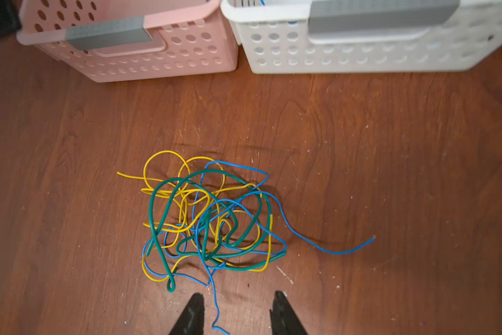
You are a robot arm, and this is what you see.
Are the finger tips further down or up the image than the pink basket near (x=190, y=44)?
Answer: down
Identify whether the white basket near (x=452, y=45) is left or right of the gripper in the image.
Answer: right
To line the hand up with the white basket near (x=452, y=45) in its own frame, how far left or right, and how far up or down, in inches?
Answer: 6.1 right, 4.1 up
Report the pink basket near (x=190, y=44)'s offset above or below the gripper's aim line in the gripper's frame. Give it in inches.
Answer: 4.3 up
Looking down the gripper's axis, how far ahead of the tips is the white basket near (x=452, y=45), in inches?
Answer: 4.7
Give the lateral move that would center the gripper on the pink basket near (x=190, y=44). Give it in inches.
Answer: 1.8 left
